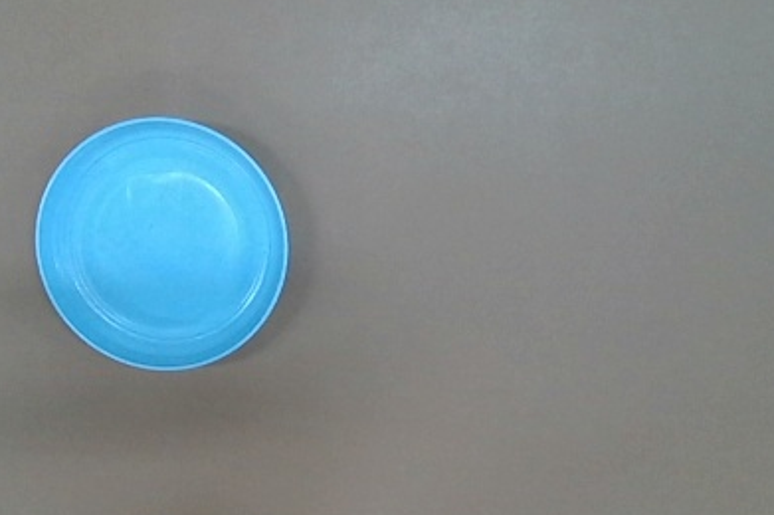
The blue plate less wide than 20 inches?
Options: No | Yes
Yes
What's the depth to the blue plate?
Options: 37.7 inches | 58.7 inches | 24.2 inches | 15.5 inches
24.2 inches
